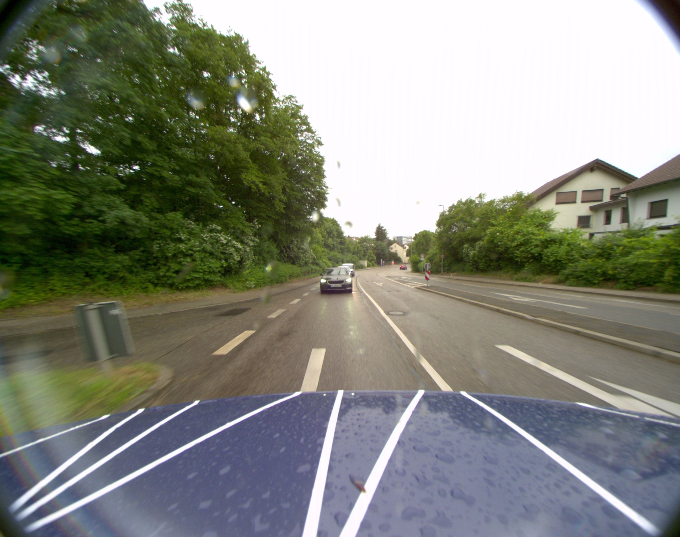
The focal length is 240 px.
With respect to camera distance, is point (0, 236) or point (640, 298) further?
point (640, 298)

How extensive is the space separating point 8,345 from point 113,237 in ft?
20.8

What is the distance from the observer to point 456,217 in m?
29.9

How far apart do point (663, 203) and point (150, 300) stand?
35.2m

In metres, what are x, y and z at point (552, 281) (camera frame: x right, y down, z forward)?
(14.67, 0.70, 16.59)

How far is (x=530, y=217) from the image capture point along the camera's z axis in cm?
2106

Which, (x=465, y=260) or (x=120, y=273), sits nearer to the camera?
(x=120, y=273)

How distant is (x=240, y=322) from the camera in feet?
24.1

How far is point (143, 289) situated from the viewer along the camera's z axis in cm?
1042

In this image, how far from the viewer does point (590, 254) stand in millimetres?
14339

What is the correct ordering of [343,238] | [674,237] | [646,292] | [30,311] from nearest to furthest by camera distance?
1. [30,311]
2. [674,237]
3. [646,292]
4. [343,238]

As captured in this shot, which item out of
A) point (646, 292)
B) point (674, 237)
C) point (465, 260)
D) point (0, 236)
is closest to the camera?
point (0, 236)

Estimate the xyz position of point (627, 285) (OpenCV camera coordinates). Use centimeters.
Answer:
(1464, 71, 1221)

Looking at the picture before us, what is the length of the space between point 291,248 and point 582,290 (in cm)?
2192

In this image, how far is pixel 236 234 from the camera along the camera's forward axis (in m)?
14.7

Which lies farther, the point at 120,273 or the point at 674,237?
the point at 674,237

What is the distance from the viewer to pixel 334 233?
63171 millimetres

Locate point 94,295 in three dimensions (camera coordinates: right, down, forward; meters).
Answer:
(-9.38, 0.91, 9.08)

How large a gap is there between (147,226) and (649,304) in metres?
20.7

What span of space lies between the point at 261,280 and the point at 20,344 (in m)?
11.1

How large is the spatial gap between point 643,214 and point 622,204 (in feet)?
17.6

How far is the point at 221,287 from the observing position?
13880mm

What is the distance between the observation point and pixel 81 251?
934cm
